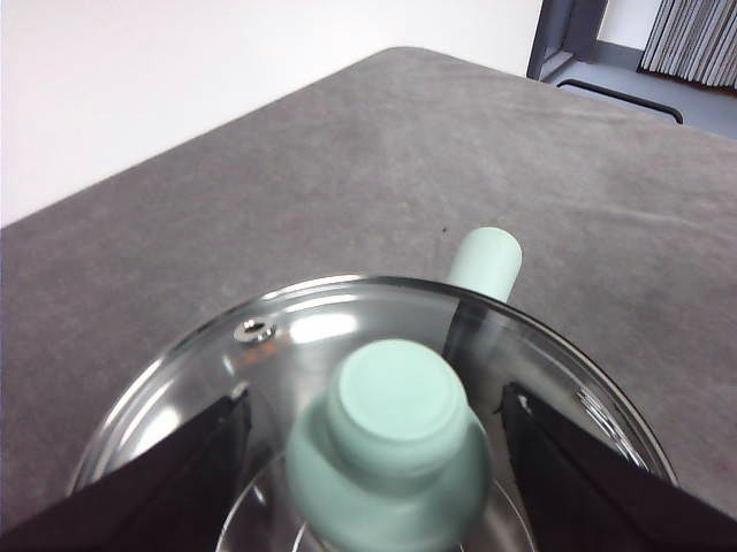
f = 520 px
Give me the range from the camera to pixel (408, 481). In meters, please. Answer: 0.11
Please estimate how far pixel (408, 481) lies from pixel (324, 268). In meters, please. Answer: 0.32
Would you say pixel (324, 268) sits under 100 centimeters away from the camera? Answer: yes
